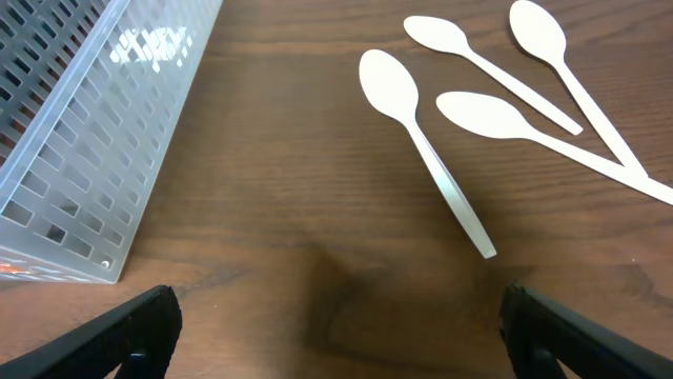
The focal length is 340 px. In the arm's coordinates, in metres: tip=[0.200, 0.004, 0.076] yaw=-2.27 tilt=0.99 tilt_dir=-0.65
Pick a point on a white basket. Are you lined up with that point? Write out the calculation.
White basket: at (101, 56)
Going straight down, the gripper lands at: (345, 352)
Error right in the image ~ -0.122 m
Error up in the image ~ 0.130 m
Image right, in the arm's axes = (cos(yaw), sin(yaw)) = (cos(-2.27), sin(-2.27)) = (-0.644, -0.765)
Image up, in the arm's axes = (-sin(yaw), cos(yaw)) = (0.765, -0.644)
Move = error right * image right + error up * image up = -0.122 * (-0.644, -0.765) + 0.130 * (0.765, -0.644) = (0.178, 0.010) m
Goal = tip + move = (0.200, 0.004) + (0.178, 0.010) = (0.378, 0.014) m
Distance to move = sqrt(0.178**2 + 0.010**2) = 0.178 m
Lined up (within 0.02 m)? 0.178 >= 0.02, so no
